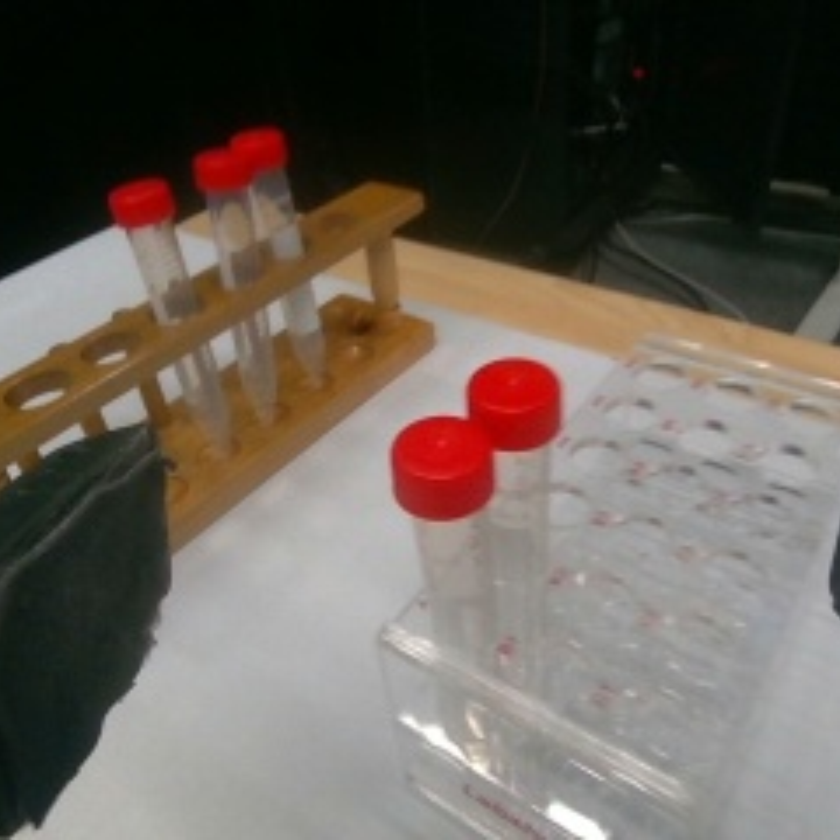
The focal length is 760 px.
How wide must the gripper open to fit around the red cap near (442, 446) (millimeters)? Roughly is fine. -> 19 mm
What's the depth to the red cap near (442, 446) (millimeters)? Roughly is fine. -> 150 mm
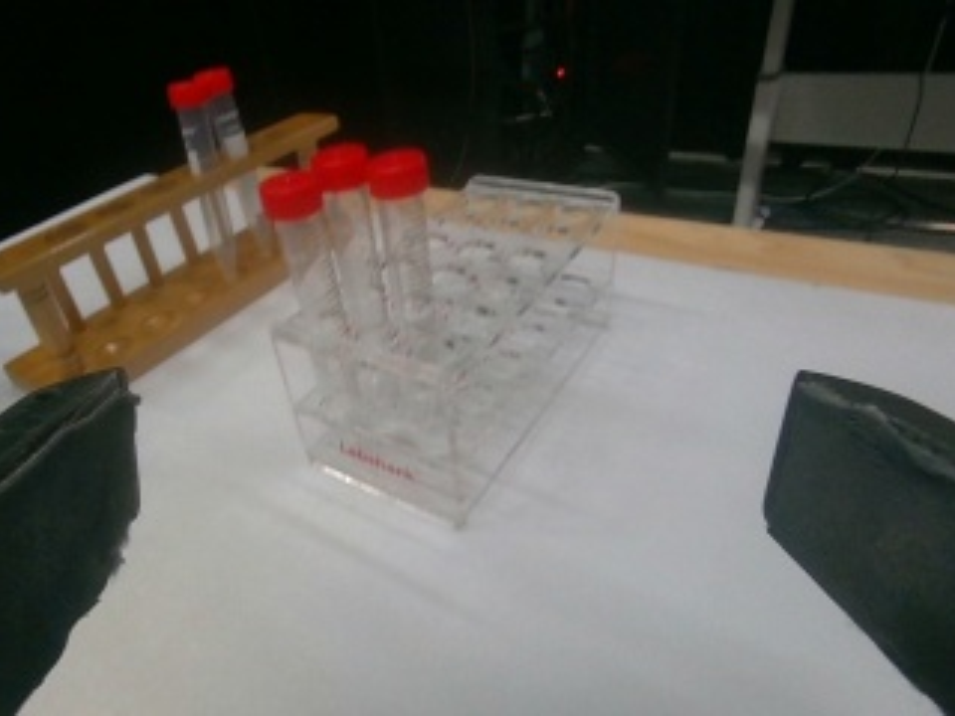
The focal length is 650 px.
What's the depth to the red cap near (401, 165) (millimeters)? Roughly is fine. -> 215 mm
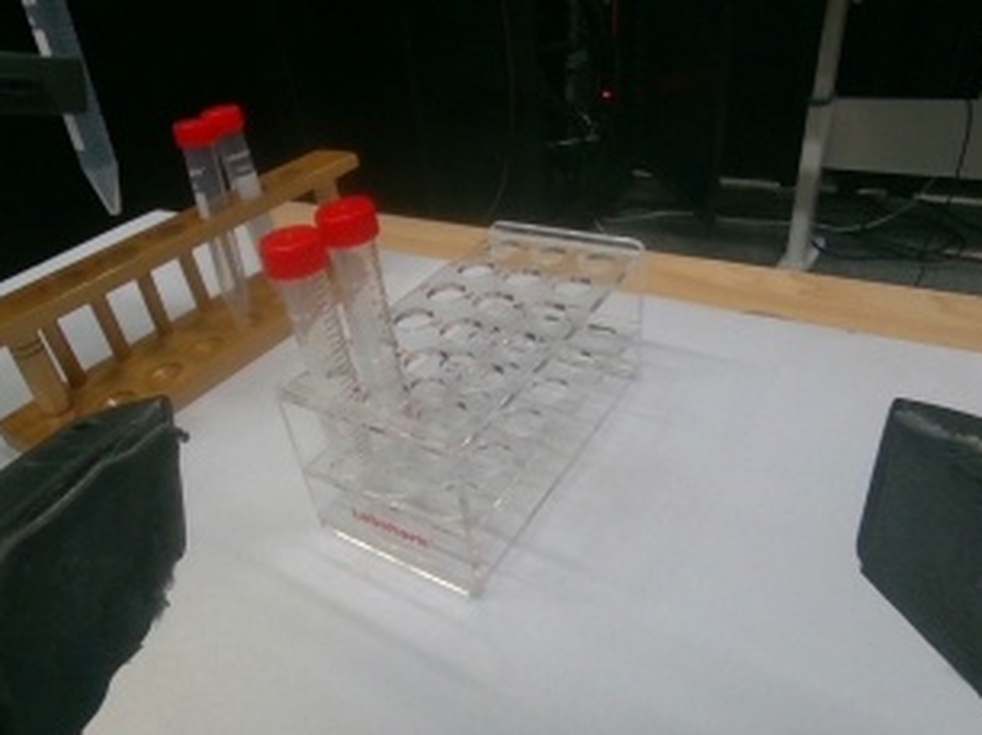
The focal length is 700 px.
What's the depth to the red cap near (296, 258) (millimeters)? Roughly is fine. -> 219 mm
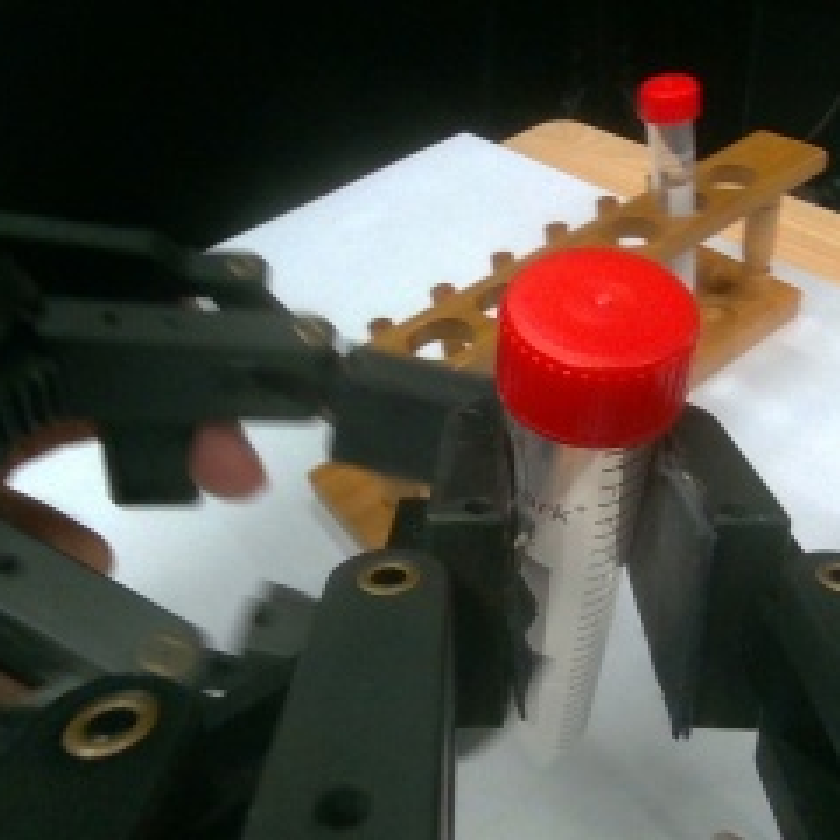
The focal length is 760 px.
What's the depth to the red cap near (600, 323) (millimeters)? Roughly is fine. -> 68 mm
